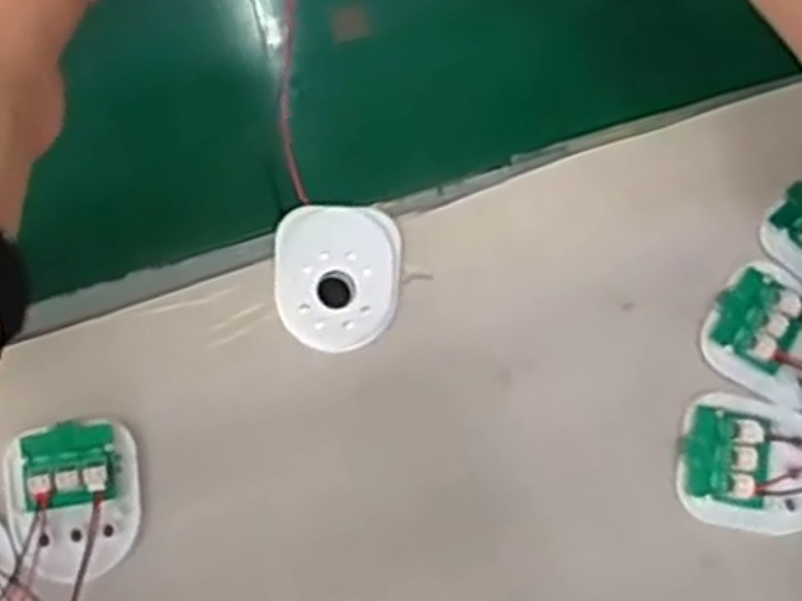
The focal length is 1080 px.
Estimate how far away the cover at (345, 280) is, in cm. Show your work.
Endpoints: (335, 206), (335, 355)
True size ≈ 5.7 cm
Size in pixels = 355 − 206 = 149 px
Depth = focal length × true size / size in pixels = 1080 × 5.7 / 149 = 41.3 cm
